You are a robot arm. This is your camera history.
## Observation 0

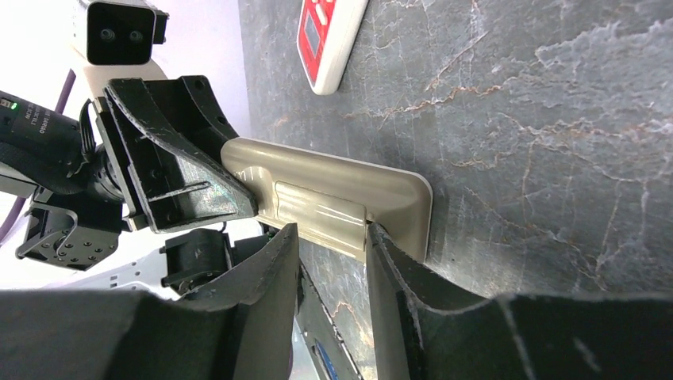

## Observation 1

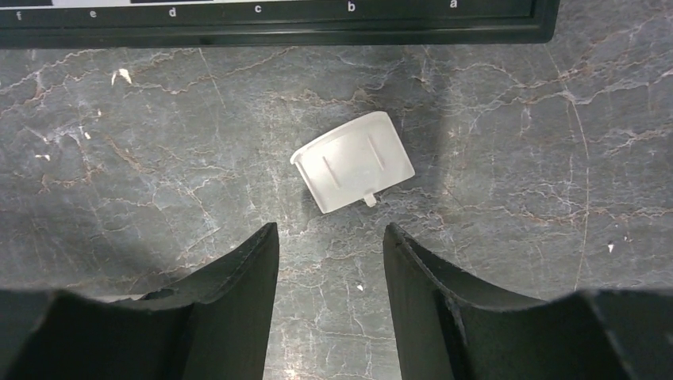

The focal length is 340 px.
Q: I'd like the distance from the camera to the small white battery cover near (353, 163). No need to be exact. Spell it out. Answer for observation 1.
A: Sixteen centimetres.
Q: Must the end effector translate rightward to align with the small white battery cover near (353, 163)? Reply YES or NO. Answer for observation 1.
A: YES.
